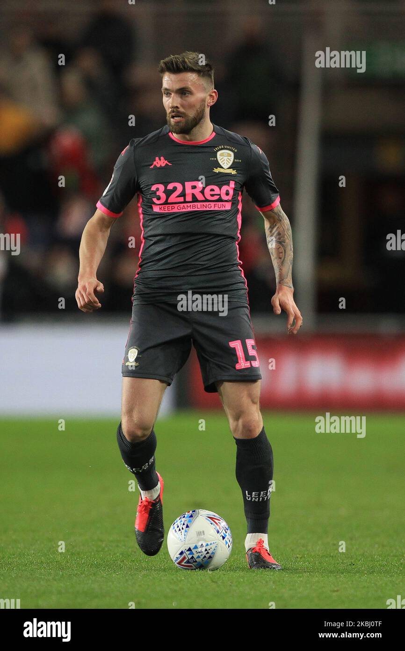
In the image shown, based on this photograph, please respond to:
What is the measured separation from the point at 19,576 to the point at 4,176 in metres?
11.5

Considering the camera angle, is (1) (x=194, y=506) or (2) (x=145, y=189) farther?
(1) (x=194, y=506)

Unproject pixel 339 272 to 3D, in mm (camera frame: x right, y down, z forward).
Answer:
(2246, -868, 17594)

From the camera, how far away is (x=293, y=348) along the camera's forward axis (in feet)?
46.5

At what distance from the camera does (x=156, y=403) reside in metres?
5.65

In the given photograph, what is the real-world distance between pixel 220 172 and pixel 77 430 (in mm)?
7396

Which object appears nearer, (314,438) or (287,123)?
(314,438)

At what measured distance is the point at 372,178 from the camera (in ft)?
60.4

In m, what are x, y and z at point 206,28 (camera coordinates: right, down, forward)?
(0.07, -4.57, 16.58)

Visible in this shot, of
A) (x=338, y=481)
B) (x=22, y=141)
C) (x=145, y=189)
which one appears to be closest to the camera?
(x=145, y=189)

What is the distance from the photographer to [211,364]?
18.5 ft

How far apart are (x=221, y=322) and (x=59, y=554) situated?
5.23ft

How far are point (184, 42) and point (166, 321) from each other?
38.0 ft

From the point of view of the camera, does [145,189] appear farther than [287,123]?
No

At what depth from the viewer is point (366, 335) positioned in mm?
14203

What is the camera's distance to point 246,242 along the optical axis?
14.6 meters

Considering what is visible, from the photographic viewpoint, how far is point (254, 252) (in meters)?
14.6

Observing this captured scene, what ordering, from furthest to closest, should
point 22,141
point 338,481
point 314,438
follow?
1. point 22,141
2. point 314,438
3. point 338,481

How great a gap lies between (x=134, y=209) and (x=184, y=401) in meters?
3.13

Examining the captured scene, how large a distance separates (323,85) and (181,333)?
41.0 feet

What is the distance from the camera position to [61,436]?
40.0 feet

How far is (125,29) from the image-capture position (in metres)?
16.5

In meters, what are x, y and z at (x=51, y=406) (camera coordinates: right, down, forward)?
(-2.01, 1.08, 14.29)
